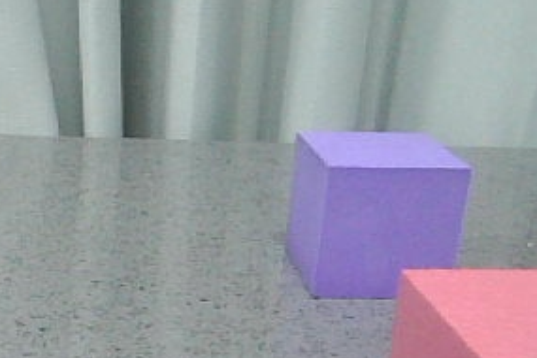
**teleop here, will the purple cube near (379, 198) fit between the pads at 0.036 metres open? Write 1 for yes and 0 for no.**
0

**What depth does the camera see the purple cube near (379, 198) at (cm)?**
~38.6 centimetres

